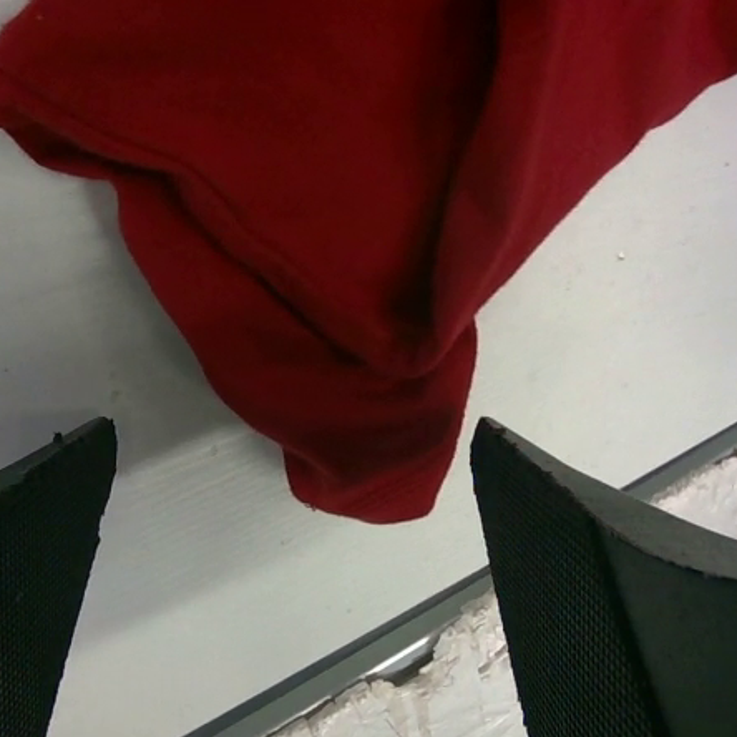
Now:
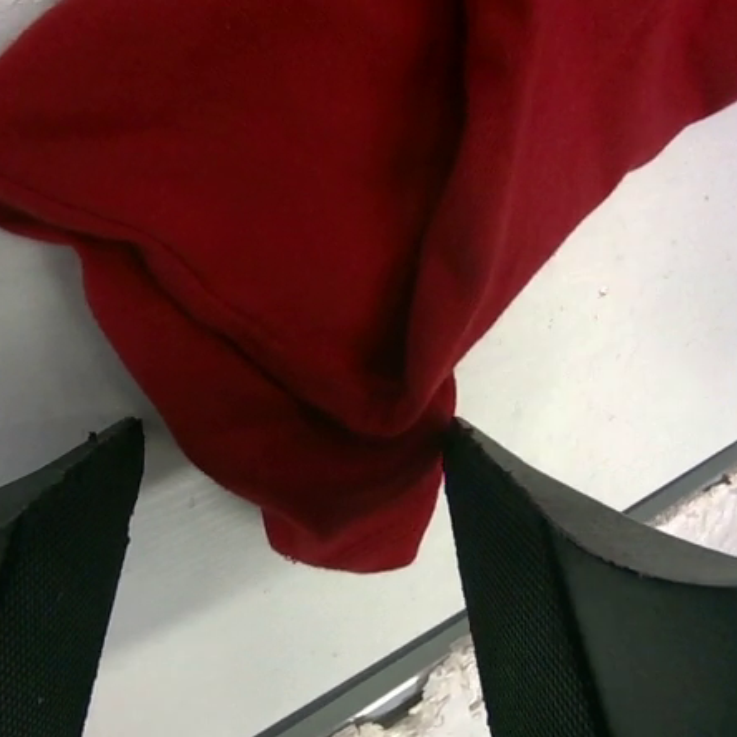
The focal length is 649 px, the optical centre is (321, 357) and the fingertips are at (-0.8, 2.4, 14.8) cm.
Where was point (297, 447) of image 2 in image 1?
[322, 386]
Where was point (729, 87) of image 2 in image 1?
out of view
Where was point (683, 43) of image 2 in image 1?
out of view
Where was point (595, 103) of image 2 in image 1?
[620, 51]
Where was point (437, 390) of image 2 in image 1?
[459, 336]
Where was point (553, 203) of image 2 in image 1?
[578, 152]
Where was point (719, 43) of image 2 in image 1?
out of view
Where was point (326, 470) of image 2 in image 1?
[350, 409]
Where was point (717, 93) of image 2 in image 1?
out of view
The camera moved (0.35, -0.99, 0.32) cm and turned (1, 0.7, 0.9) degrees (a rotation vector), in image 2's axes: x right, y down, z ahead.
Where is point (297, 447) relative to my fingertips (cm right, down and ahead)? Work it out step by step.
In image 1: (322, 386)
Lens distortion: small
Corrected for the turn = (322, 386) rotated by (-1, -0.7, -0.9) degrees = (315, 397)
Disparity in y = 397 - 447 = -50 px
Pixels from centre = 397 - 357 = 40 px
Depth = (focal length * move down - pixels from centre * move ahead) / disparity = (649 * (-0.99) - 40 * 0.32) / (-50) = (-642.51 - 12.8) / (-50) = -655.31 / (-50) = 13.1 cm
Right of the camera = (x - centre x) * depth / focal length = (297 - 321) * 13.1 / 649 = -0.5 cm
Down from the camera = (y - centre y) * depth / focal length = (447 - 357) * 13.1 / 649 = 1.8 cm
From the fingertips = (right, down, depth) - fingertips = (-0.5, 1.8, 13.1) - (-0.8, 2.4, 14.8) = (0.3, -0.6, -1.7) cm
Between the fingers? maybe
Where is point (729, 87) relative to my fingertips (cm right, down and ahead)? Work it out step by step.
In image 1: out of view, so can't triangulate
Depth by eye ~ 16.1 cm
Right of the camera ~ 10.3 cm
Down from the camera ~ -6.8 cm
From the fingertips = (right, down, depth) - fingertips = (10.3, -6.8, 16.1) - (-0.8, 2.4, 14.8) = (11.1, -9.2, 1.3) cm
Between the fingers? no
